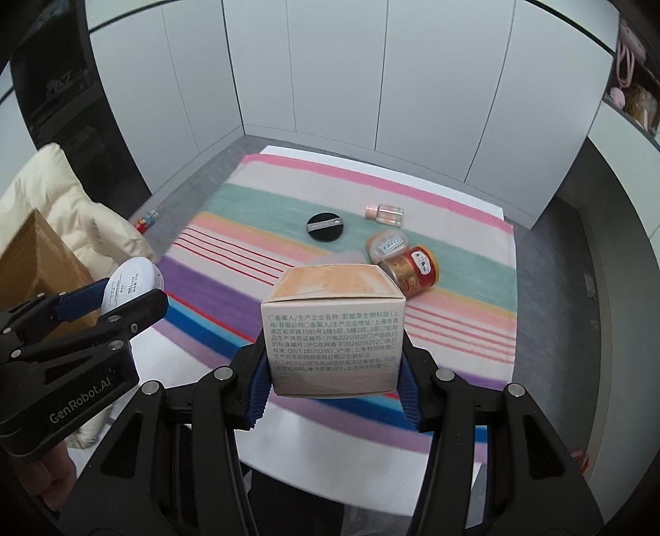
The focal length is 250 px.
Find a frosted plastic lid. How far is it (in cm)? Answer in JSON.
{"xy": [138, 274], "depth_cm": 13.3}
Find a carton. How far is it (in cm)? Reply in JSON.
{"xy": [333, 320], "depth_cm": 8.6}
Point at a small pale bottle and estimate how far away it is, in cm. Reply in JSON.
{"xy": [388, 215], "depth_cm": 38.7}
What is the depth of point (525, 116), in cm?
64.7
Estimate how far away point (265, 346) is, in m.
0.094
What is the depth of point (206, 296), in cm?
32.8
